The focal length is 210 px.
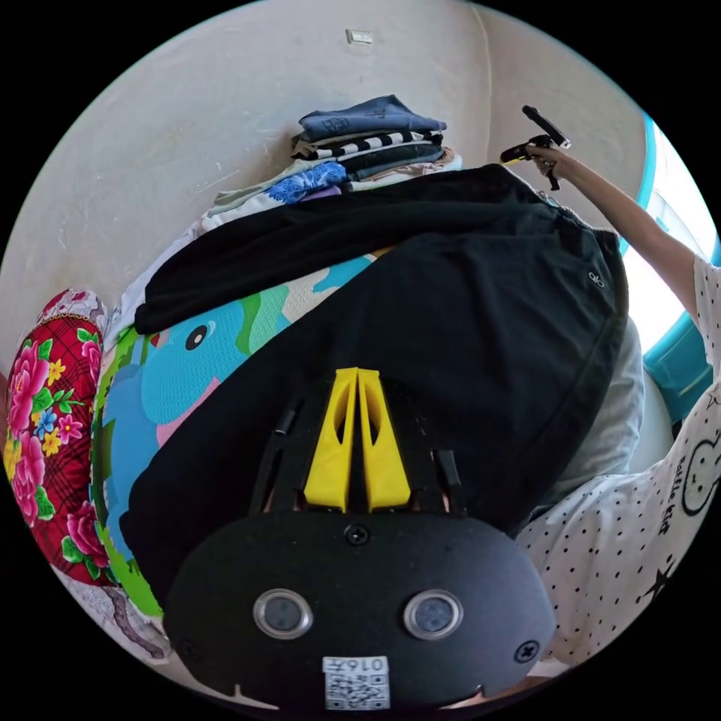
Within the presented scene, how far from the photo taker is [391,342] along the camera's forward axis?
0.187 meters

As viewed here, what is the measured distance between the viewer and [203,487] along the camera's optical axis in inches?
5.76

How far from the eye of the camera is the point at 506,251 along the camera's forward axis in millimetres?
225

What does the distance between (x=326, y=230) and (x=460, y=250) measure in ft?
0.633

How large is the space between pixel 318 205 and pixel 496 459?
0.499 metres

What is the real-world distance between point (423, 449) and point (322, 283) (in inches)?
9.30

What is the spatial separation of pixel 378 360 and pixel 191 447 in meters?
0.208

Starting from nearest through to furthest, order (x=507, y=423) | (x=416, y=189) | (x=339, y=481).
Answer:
1. (x=339, y=481)
2. (x=507, y=423)
3. (x=416, y=189)

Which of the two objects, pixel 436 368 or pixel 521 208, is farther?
pixel 521 208

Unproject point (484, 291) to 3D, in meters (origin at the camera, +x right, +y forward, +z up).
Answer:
(0.131, 0.199, 0.083)

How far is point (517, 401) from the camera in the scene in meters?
0.147

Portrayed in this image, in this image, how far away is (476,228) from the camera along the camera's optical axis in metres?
0.259

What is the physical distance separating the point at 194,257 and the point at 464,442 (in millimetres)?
514

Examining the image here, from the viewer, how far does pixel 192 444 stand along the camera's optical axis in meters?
0.164

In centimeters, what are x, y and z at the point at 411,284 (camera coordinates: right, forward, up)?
(5.2, 21.5, 9.0)

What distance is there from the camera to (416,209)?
25.6cm

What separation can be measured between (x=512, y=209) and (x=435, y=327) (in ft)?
1.092

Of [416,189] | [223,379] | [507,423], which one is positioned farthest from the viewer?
[416,189]

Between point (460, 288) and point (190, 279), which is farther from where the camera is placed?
point (190, 279)

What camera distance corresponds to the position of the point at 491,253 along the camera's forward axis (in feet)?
0.741

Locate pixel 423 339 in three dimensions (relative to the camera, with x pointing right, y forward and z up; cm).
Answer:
(5.5, 18.4, 2.6)

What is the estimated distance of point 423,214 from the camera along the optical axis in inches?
10.04

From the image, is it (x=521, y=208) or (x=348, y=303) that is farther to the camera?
(x=521, y=208)
